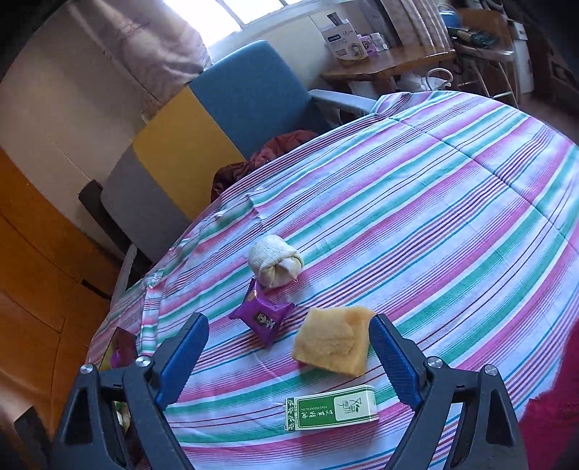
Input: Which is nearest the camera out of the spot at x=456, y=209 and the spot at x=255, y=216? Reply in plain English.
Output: The spot at x=456, y=209, it seems.
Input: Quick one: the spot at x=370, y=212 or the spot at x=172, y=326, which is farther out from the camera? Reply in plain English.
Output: I'd go with the spot at x=172, y=326.
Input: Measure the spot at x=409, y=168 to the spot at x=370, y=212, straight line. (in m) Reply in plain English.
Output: 0.099 m
